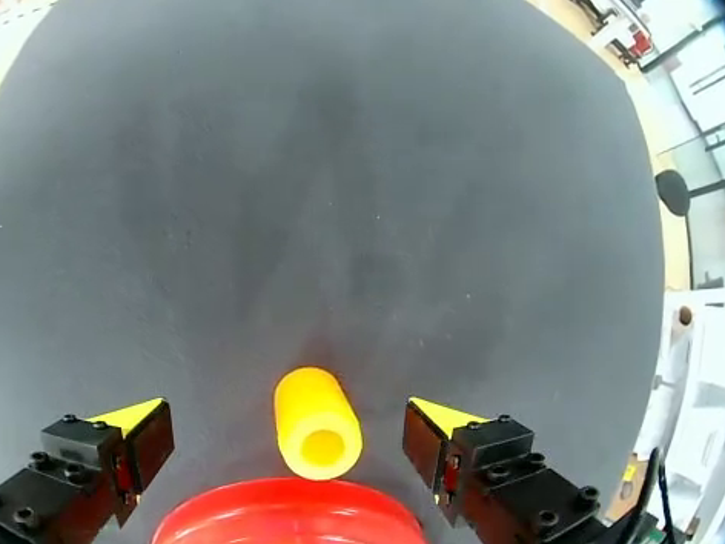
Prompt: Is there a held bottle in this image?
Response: No.

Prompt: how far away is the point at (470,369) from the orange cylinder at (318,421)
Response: 9.8 cm.

